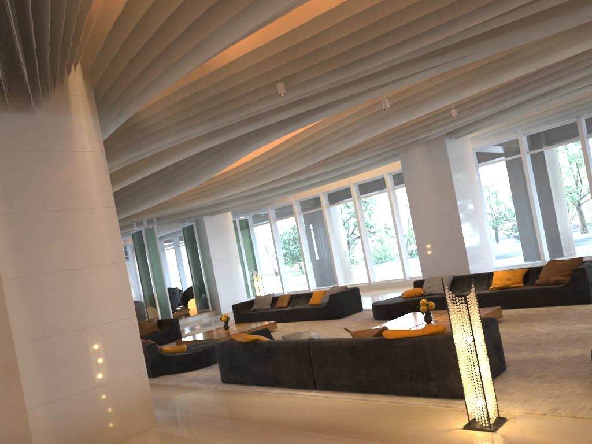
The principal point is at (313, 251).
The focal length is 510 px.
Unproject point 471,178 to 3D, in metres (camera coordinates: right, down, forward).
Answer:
(3.76, -1.75, 12.22)

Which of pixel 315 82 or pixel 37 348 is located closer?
pixel 37 348

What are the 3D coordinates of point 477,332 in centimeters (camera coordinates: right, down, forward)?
(127, 63, 397)

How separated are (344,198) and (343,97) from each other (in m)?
10.4

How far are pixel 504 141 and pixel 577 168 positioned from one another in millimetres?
1923

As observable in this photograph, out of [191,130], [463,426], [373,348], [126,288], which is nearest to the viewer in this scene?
[463,426]

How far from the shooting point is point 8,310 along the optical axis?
4849 millimetres

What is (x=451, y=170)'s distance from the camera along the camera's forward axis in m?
11.6

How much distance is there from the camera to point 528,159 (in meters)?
12.9

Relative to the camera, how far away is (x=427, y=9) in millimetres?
5005

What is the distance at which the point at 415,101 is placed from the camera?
8.35 metres

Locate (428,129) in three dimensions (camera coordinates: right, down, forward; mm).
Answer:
(2333, -2485, 10409)

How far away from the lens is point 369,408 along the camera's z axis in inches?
195

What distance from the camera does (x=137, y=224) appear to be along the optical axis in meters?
17.7

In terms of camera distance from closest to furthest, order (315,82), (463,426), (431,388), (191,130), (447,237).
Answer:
(463,426) → (431,388) → (315,82) → (191,130) → (447,237)

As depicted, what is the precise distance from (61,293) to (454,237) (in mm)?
8711

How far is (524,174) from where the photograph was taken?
13.1m

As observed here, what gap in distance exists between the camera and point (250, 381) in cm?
668

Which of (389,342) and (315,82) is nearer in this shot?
(389,342)

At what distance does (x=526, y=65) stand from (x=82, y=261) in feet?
20.9

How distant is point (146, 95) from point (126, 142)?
91.6 inches

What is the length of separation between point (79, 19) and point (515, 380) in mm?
5240
